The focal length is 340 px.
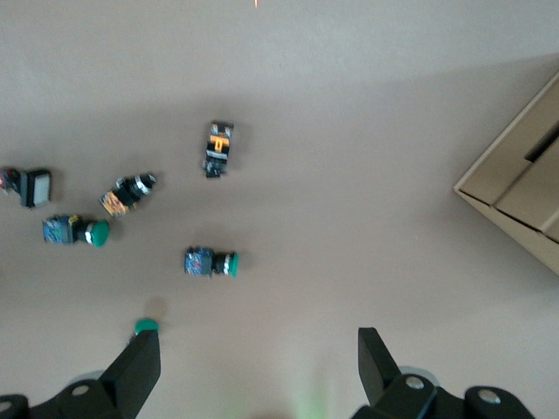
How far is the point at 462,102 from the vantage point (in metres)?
0.478

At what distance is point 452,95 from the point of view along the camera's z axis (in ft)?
1.554

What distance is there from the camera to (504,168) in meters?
0.457

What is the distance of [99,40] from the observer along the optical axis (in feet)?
1.372

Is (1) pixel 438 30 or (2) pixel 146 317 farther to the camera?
(2) pixel 146 317

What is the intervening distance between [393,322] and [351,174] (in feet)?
0.970

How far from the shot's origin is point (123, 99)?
445mm

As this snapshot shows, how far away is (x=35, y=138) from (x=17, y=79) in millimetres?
74

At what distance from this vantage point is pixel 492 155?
1.609 ft

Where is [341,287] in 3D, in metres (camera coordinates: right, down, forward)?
(0.103, 0.131, 0.575)

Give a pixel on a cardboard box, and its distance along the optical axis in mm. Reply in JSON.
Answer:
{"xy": [524, 200], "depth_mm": 402}

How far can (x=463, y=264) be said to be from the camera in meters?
0.577

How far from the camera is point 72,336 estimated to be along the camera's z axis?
0.572m

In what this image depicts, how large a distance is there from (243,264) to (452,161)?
14.18 inches

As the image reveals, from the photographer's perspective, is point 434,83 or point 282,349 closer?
point 434,83

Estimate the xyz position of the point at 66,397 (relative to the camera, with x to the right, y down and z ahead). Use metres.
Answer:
(-0.064, 0.055, 0.099)

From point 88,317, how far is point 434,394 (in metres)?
0.603

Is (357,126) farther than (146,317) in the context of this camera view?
No
